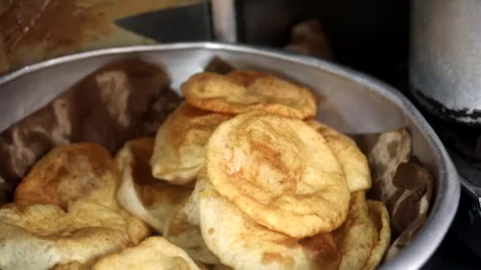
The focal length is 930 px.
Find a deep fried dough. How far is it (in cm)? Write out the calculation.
Location: (278, 174)
Edge pixels: (213, 133), (345, 218)
Size in pixels = sqrt((345 - 213)^2 + (218 - 133)^2) = 157 px
True size: about 12.0 cm
Distance from the camera = focal length * true size / size in pixels = 930 * 12.0 / 157 = 71.1 cm
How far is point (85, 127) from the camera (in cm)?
87.3
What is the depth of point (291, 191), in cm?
71.2
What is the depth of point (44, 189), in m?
0.801
